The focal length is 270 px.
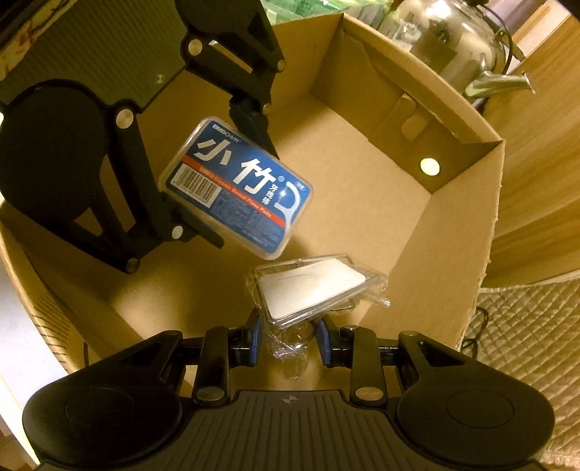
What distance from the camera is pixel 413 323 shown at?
16.5 cm

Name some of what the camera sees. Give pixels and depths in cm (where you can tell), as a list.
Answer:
- quilted mat [526,344]
- open cardboard box [363,145]: 30.4 cm
- steel kettle [453,47]: 25.6 cm
- flat white packet [312,290]: 12.8 cm

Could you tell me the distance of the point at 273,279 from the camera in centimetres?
13.5

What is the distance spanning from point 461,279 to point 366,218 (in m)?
0.148

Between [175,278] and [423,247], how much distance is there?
22.2 cm

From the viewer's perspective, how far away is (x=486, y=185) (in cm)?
18.3

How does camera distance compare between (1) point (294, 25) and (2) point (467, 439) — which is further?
(1) point (294, 25)

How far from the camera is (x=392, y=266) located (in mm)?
271

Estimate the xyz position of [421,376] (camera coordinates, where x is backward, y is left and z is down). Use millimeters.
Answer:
(-61, -34, 33)

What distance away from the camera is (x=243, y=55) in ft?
0.356

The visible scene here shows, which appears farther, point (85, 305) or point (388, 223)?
point (388, 223)

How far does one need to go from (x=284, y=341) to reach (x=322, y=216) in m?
0.169

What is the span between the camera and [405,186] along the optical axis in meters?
0.304

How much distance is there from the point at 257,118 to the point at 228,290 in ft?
0.453

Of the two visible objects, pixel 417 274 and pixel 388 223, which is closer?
pixel 417 274

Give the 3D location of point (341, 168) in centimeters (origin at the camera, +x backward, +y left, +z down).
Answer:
(-28.8, -5.6, -9.4)

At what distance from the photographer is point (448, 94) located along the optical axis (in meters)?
0.196

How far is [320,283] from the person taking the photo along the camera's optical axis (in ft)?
0.429
